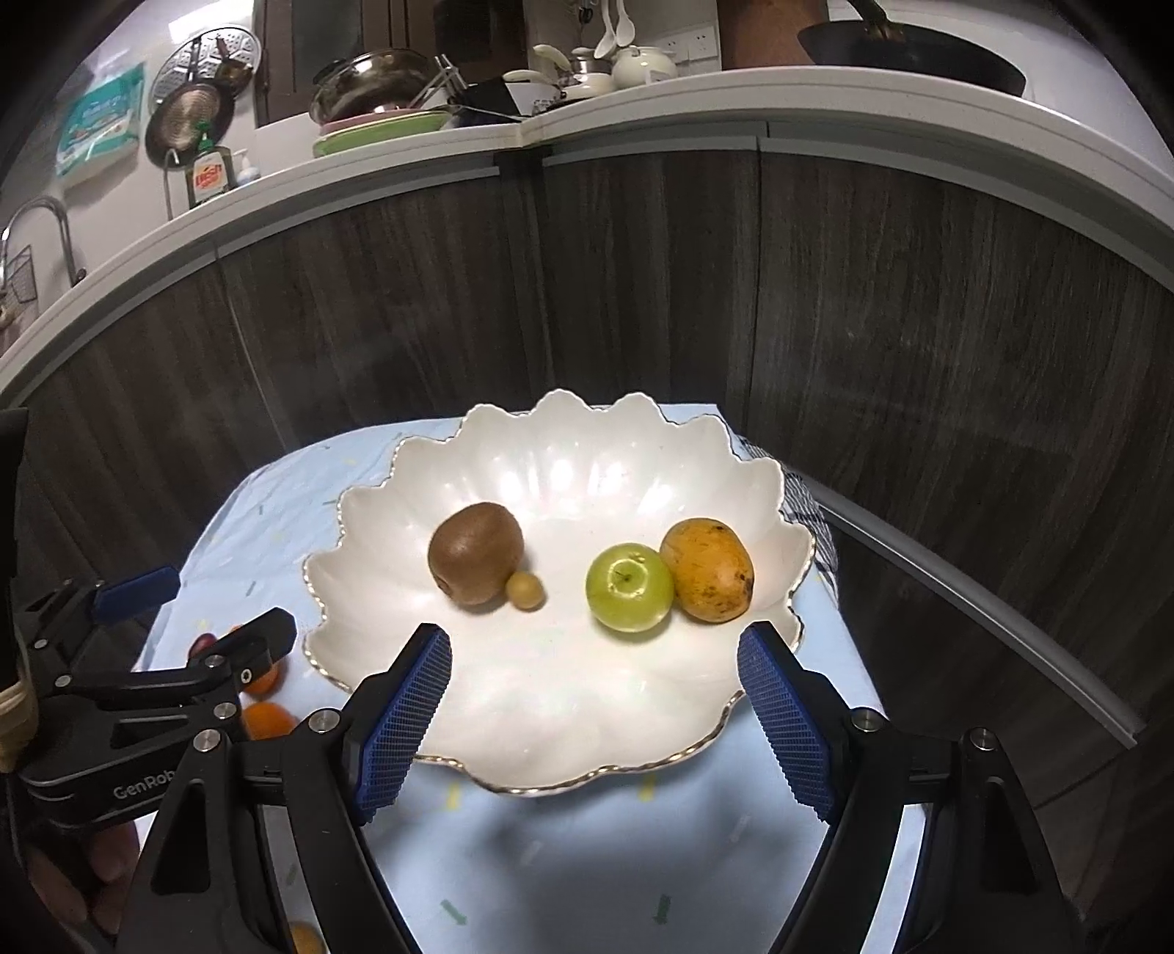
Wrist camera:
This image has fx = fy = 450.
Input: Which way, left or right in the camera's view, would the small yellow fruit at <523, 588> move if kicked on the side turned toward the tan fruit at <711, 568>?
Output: left
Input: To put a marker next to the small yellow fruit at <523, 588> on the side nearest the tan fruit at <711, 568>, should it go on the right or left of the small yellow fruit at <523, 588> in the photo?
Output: right
